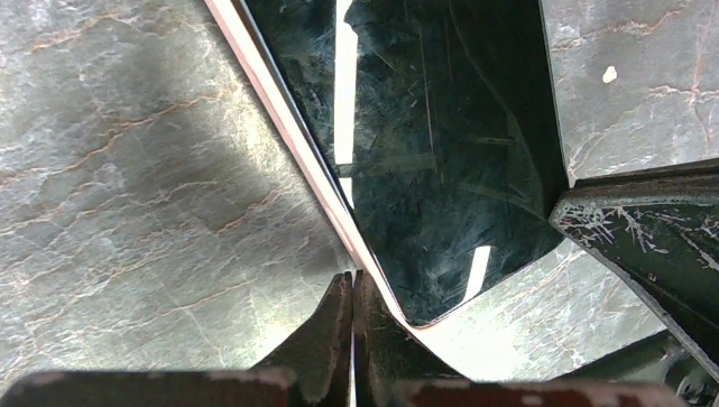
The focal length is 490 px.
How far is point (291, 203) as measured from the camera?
0.14 meters

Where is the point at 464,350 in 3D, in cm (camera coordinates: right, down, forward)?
(4.4, 6.2, 20.1)

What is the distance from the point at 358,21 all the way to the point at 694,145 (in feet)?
0.60

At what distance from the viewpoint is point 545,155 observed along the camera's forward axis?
0.16 meters

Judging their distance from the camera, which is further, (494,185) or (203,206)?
(494,185)

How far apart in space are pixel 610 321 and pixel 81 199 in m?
0.24

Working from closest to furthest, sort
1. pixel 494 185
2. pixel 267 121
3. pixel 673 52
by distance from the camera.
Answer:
pixel 267 121 → pixel 494 185 → pixel 673 52

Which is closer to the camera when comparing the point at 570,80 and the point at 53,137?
the point at 53,137

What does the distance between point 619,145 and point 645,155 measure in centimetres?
2.0

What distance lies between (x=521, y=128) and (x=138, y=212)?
0.369 feet

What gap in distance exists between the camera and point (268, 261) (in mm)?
143

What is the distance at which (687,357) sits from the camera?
295mm

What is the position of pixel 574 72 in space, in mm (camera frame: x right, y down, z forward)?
(75, -46, 170)

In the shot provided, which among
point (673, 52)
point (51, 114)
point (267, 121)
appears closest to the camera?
point (51, 114)

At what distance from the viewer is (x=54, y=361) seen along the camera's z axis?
0.12 meters

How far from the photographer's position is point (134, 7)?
0.10 meters

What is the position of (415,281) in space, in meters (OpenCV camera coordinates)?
(0.018, 0.025, 0.155)

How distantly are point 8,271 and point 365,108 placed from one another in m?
0.10

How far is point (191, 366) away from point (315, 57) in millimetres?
97

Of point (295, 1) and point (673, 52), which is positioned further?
point (673, 52)

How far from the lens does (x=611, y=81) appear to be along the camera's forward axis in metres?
0.18

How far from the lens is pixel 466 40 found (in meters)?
0.13

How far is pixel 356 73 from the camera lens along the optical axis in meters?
0.12
